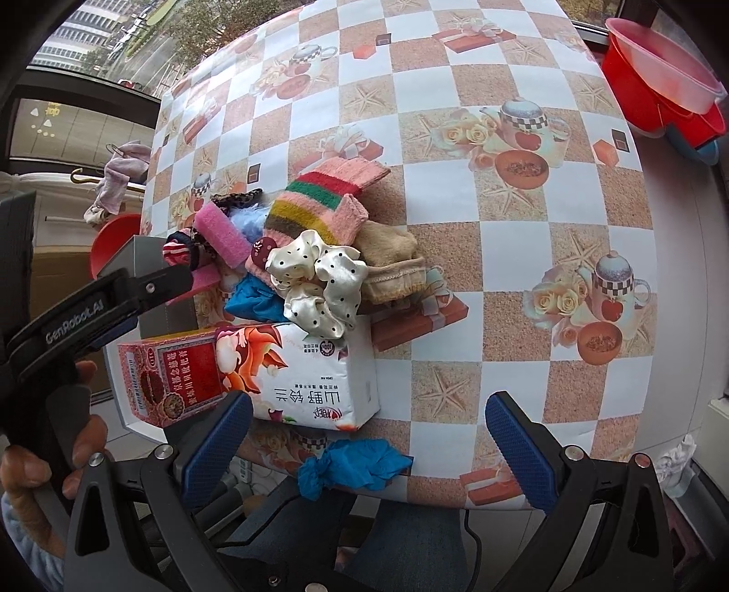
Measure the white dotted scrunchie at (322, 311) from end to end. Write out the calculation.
True size ≈ 6.1 cm
Edges: (301, 327), (324, 242)
Size in pixels = √((324 − 301)² + (327 − 242)²) = 88 px
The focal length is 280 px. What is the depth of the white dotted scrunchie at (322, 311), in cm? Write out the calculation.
Depth = focal length × true size ÷ size in pixels = 280 × 6.1 ÷ 88 = 19.4 cm
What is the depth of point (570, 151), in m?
0.185
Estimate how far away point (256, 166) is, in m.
0.302
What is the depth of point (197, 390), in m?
0.233
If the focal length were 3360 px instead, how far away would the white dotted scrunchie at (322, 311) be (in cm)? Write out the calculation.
Depth = focal length × true size ÷ size in pixels = 3360 × 6.1 ÷ 88 = 232.9 cm
